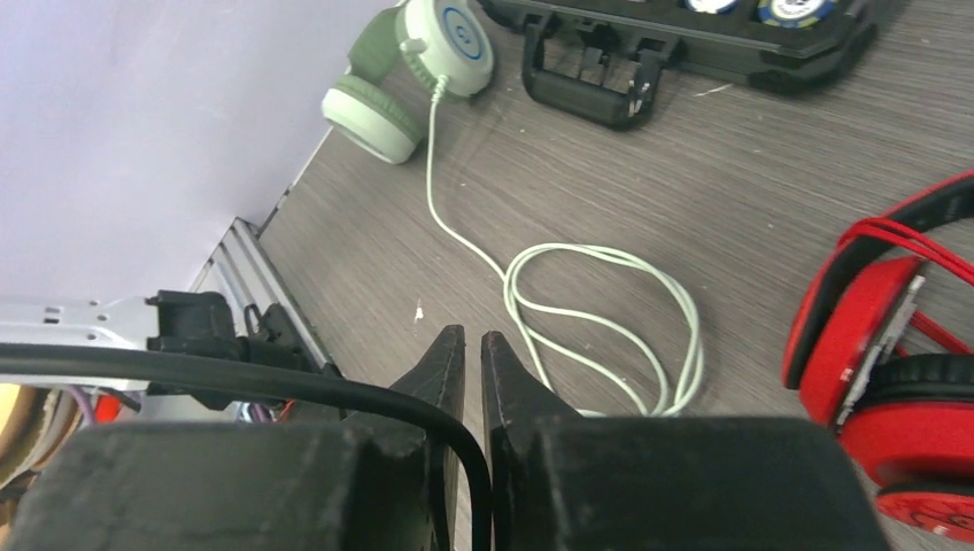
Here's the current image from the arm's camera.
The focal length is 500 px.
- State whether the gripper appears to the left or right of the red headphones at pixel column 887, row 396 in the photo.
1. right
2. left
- 2
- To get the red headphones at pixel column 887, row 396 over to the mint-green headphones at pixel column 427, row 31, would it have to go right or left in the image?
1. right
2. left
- 2
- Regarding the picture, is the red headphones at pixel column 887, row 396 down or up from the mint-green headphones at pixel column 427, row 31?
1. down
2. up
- 1
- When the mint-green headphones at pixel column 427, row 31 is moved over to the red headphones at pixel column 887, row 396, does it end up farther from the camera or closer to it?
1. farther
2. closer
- 2
